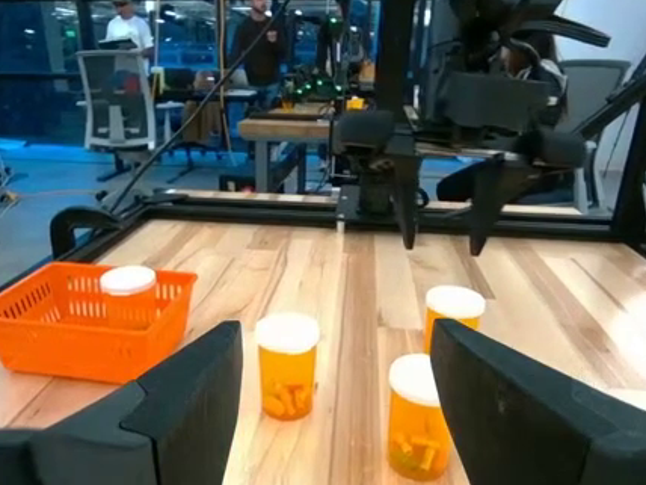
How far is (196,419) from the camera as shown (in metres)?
0.073

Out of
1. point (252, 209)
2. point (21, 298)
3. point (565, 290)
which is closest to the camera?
point (21, 298)

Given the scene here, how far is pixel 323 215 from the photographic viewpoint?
759 mm

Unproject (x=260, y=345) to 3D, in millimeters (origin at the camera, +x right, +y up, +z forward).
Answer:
(-43, -70, 330)

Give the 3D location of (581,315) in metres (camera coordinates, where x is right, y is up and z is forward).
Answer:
(0.270, -0.076, 0.521)

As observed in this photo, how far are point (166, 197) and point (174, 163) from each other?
318.9cm

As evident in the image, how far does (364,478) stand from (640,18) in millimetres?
4139

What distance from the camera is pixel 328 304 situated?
1.703ft

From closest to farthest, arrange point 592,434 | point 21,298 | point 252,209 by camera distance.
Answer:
point 592,434, point 21,298, point 252,209

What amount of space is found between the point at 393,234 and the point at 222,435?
658 mm

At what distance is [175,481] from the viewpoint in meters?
0.065

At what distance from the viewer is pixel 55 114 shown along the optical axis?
13.318 ft

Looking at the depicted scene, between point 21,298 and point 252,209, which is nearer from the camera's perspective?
point 21,298

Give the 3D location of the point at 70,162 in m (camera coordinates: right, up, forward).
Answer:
(-2.279, 0.720, 4.289)

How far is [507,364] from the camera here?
0.262 feet

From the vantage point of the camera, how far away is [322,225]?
2.468 ft

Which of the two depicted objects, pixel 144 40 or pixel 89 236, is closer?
pixel 89 236

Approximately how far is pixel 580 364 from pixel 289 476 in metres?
0.281

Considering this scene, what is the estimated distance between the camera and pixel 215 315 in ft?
1.598

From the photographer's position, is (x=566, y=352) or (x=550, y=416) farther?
(x=566, y=352)

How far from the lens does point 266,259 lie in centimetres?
62.9

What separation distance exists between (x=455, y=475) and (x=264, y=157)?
1.683m

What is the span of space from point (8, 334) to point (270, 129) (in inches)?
56.98
